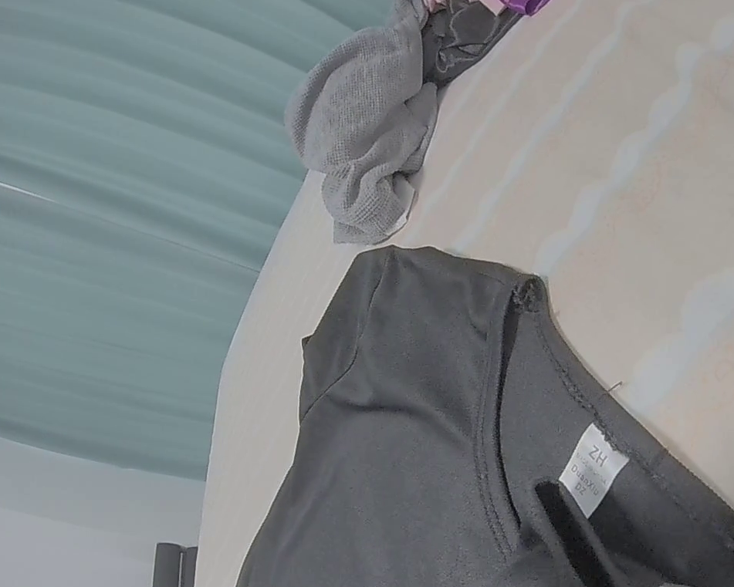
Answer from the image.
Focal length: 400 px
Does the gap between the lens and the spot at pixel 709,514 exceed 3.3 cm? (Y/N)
Y
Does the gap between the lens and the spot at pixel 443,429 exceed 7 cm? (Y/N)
Y
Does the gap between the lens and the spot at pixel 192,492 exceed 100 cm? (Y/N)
Y
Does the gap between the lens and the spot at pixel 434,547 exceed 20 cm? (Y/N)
N
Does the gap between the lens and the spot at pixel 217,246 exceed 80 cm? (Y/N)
Y
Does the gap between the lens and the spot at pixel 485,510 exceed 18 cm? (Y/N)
N
